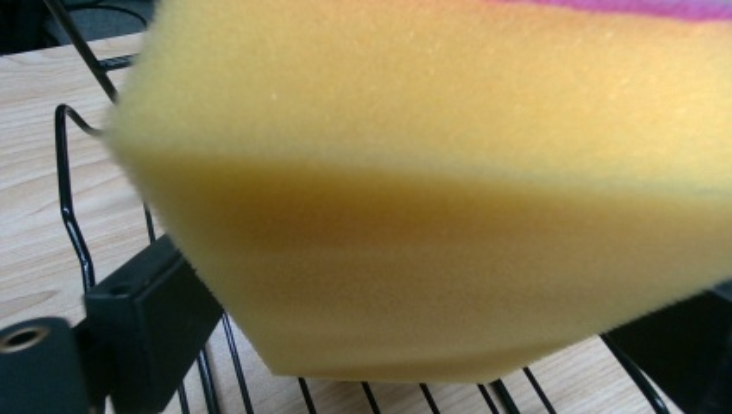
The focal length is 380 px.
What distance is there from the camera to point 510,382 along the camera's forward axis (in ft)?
0.506

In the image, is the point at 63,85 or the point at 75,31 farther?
the point at 63,85

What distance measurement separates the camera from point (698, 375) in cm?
6.4

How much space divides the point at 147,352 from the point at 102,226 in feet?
0.492

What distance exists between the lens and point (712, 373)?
2.46 inches

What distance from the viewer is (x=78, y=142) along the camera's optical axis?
0.671 ft

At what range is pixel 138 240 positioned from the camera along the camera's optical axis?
0.177 metres

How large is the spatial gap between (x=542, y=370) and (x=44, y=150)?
0.271 meters

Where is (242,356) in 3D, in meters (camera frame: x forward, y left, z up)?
(0.154, 0.051, -0.061)

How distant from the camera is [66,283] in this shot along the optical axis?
0.538 ft

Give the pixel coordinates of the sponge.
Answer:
[415, 214]

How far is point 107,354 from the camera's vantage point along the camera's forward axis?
5.9 centimetres

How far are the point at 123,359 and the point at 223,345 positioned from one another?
102mm

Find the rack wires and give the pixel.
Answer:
(75, 226)

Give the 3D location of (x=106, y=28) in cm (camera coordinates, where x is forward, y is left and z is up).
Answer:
(138.2, 96.8, 66.7)

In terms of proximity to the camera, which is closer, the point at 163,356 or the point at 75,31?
the point at 163,356

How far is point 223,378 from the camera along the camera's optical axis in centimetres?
14.9

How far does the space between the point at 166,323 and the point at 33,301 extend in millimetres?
144

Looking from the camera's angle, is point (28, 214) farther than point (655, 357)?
Yes
